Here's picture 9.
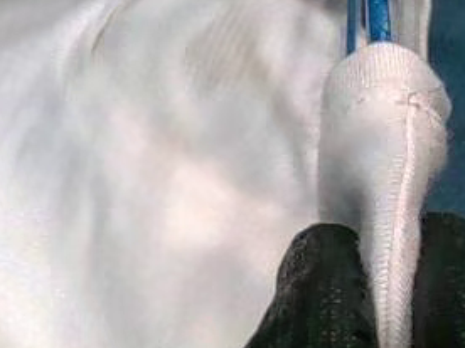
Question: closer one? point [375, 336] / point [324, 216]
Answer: Point [375, 336].

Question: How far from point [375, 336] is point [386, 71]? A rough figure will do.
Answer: 43 mm.

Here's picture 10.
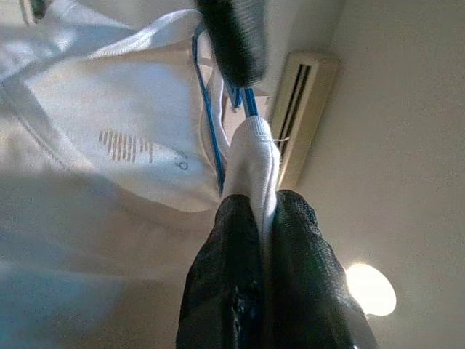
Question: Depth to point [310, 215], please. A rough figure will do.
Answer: 74 mm.

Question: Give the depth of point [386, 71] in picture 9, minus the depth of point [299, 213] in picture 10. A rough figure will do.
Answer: 22 mm.

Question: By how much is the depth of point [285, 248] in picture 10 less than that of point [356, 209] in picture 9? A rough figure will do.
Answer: 21 mm.

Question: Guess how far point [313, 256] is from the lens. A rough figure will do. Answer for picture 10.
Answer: 63 mm.

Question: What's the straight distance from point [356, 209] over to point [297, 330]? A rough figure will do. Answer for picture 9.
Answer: 26 mm.

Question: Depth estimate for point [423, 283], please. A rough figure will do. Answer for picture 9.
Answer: 75 mm.

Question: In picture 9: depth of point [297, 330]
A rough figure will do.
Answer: 68 mm.

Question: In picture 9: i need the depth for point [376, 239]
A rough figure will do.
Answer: 81 mm.

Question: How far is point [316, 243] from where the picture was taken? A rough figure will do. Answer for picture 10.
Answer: 66 mm.

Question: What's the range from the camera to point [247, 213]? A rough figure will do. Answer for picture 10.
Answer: 75 mm.

